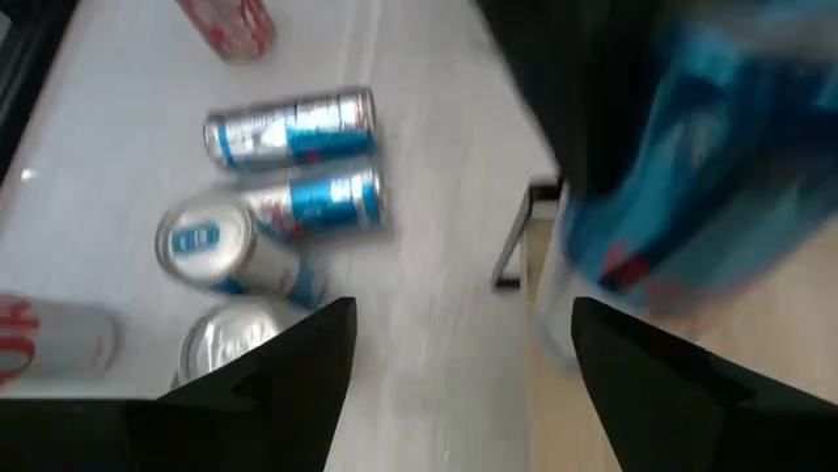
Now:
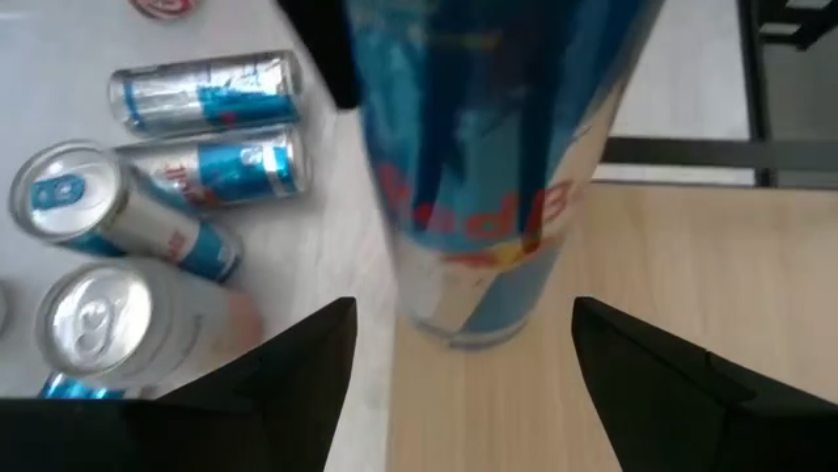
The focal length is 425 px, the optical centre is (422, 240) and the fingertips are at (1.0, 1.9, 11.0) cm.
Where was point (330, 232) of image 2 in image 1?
[409, 260]
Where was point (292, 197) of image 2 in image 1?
[374, 228]
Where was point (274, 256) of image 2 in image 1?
[357, 284]
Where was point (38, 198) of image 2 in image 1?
[178, 245]
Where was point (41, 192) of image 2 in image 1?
[180, 239]
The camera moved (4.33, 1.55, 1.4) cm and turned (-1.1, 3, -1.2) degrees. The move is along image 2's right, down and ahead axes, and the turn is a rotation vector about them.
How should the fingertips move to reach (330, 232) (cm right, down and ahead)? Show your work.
Same point in image 1: (409, 260)
Lens distortion: small
Corrected for the turn = (409, 260) rotated by (1.1, -3, 1.2) degrees = (386, 251)
Disparity in x = 386 - 330 = 56 px
Pixels from centre = 386 - 422 = -36 px
Depth = (focal length · move right - pixels from centre · move ahead) / disparity = (425 · 4.33 - (-36) · 1.4) / 56 = (1840.25 - (-50.4)) / 56 = 1890.65 / 56 = 33.8 cm
Right of the camera = (x - centre x) · depth / focal length = (330 - 422) · 33.8 / 425 = -7.3 cm
Down from the camera = (y - centre y) · depth / focal length = (232 - 240) · 33.8 / 425 = -0.6 cm
Offset = (right, down, depth) - fingertips = (-7.3, -0.6, 33.8) - (1.0, 1.9, 11.0) = (-8.3, -2.5, 22.8) cm
Would closing now pinch that exact spot? no
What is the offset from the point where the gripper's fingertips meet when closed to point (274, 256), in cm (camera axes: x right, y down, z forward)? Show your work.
Same point in image 1: (357, 284)
Lens distortion: small
Corrected for the turn = (357, 284) rotated by (1.1, -3, 1.2) degrees = (333, 275)
Disparity in x = 333 - 274 = 59 px
Pixels from centre = 333 - 422 = -89 px
Depth = (focal length · move right - pixels from centre · move ahead) / disparity = (425 · 4.33 - (-89) · 1.4) / 59 = (1840.25 - (-124.6)) / 59 = 1964.85 / 59 = 33.3 cm
Right of the camera = (x - centre x) · depth / focal length = (274 - 422) · 33.3 / 425 = -11.6 cm
Down from the camera = (y - centre y) · depth / focal length = (256 - 240) · 33.3 / 425 = 1.3 cm
Offset = (right, down, depth) - fingertips = (-11.6, 1.3, 33.3) - (1.0, 1.9, 11.0) = (-12.6, -0.6, 22.3) cm
Would closing now pinch that exact spot? no
